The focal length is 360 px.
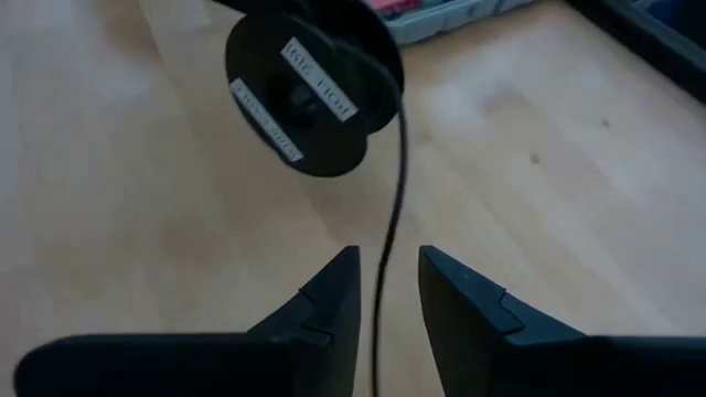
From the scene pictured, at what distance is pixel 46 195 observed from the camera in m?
0.18

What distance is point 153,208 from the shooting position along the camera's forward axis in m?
0.18

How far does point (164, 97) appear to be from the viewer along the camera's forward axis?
0.739ft

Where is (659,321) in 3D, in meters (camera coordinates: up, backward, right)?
(-0.061, -0.179, 0.154)

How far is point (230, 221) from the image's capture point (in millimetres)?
186

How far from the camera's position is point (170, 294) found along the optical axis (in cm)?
16.3

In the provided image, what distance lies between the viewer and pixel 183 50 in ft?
0.82

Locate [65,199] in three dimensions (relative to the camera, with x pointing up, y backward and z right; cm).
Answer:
(0.1, -18.3, -14.9)

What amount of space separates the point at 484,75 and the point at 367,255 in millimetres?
173

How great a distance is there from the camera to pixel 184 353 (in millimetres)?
35

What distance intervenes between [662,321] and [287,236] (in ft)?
0.64

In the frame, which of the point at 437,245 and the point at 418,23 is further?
the point at 418,23

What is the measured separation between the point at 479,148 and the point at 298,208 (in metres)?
0.12

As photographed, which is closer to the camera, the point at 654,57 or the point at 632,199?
the point at 632,199

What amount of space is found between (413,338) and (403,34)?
20.3 centimetres

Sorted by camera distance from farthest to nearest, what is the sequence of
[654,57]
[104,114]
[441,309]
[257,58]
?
1. [654,57]
2. [104,114]
3. [257,58]
4. [441,309]

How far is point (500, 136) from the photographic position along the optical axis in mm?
236
